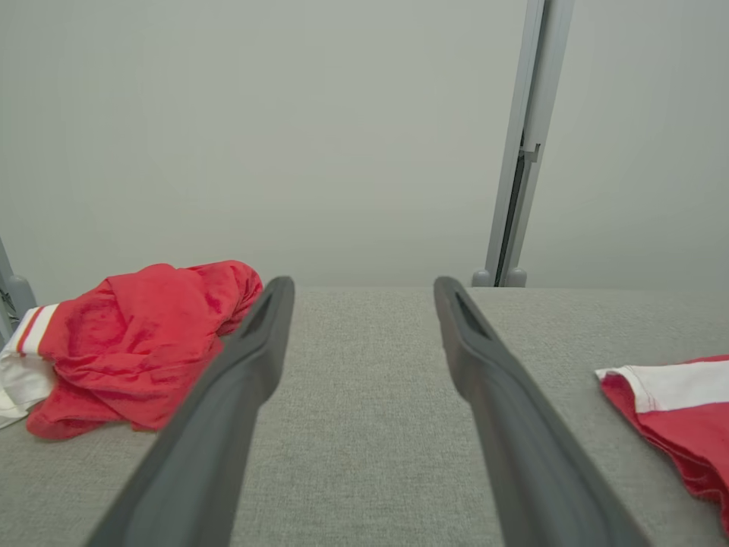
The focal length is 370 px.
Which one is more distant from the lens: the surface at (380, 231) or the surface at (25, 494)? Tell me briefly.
The more distant is the surface at (380, 231).
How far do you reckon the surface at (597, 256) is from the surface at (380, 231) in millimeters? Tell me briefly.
486mm
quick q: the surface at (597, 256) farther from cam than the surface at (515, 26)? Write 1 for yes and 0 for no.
1
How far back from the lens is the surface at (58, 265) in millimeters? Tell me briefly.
About 778mm from the camera.
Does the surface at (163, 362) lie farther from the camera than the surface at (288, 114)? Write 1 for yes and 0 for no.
0
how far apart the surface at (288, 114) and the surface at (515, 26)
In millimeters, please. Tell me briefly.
About 418mm, straight-line.
